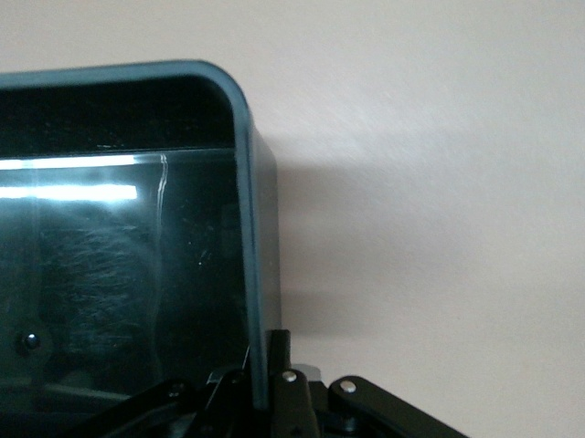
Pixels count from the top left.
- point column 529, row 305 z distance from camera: 22 centimeters
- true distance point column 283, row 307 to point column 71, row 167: 16 centimeters
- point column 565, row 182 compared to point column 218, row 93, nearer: point column 218, row 93
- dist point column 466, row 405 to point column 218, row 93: 25 centimeters
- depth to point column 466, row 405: 23 centimeters
